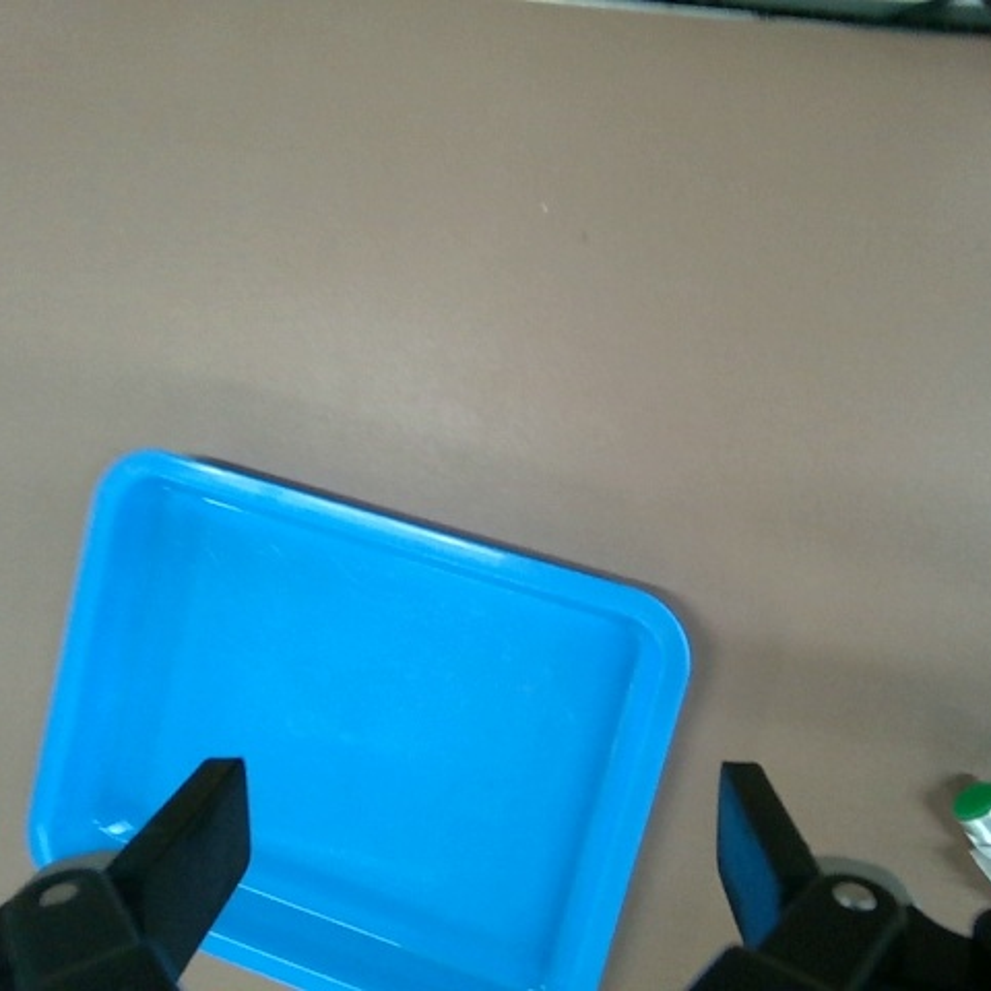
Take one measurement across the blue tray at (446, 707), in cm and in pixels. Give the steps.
Real size ≈ 32.8 cm
Edges: (61, 668), (638, 837)
Size in the image = √((638 − 61)² + (837 − 668)²) = 601 px
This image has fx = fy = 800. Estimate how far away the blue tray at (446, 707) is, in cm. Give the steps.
Depth = focal length × real size ÷ size in the image = 800 × 32.8 ÷ 601 = 43.7 cm
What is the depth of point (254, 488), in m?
0.418
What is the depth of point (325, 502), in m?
0.412
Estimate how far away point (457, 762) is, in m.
0.438
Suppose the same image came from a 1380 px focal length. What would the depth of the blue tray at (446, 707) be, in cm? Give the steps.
Depth = focal length × real size ÷ size in the image = 1380 × 32.8 ÷ 601 = 75.3 cm
